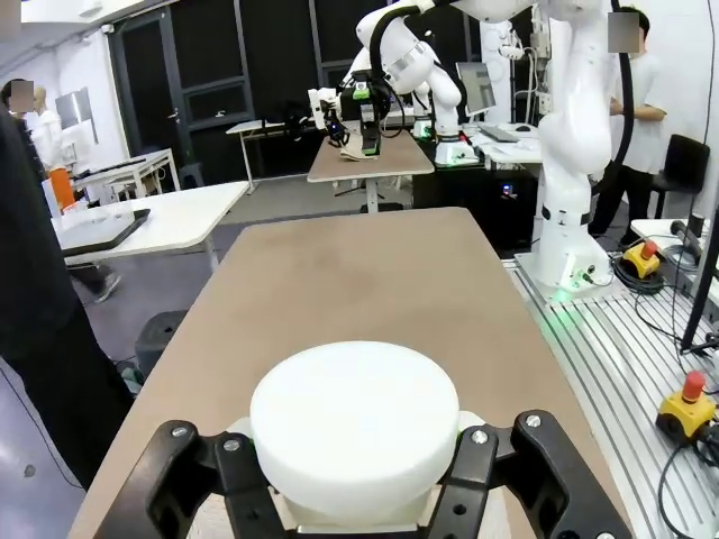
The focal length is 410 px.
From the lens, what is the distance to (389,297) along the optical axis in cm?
68.5

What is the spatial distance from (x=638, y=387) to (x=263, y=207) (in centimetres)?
369.1

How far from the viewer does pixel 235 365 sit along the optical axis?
1.839 ft

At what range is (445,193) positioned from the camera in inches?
81.80

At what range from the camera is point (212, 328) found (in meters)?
0.651

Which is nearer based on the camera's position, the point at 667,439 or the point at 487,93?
the point at 667,439

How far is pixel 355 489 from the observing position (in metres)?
0.079

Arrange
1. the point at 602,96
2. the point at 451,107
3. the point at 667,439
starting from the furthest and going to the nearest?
the point at 451,107
the point at 602,96
the point at 667,439

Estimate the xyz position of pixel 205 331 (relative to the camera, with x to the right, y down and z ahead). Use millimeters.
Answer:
(-257, 93, 645)

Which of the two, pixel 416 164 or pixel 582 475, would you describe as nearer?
pixel 582 475

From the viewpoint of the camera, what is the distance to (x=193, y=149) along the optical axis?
181.11 inches

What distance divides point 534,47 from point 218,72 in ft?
12.170

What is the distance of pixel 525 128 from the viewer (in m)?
2.463

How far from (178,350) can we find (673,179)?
124.33 inches

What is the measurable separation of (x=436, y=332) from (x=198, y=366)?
14.06 inches

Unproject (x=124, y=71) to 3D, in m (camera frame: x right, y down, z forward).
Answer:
(-2.938, -2.571, 4.046)

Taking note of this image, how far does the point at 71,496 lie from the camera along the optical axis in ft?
3.874

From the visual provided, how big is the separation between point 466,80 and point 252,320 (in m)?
2.448

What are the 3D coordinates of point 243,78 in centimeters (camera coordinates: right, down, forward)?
(-132.6, -228.2, 417.4)

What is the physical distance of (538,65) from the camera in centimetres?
411.2

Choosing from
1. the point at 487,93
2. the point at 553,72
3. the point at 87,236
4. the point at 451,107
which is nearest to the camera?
the point at 87,236

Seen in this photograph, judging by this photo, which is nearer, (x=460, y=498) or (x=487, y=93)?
(x=460, y=498)

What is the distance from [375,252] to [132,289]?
2.574 metres
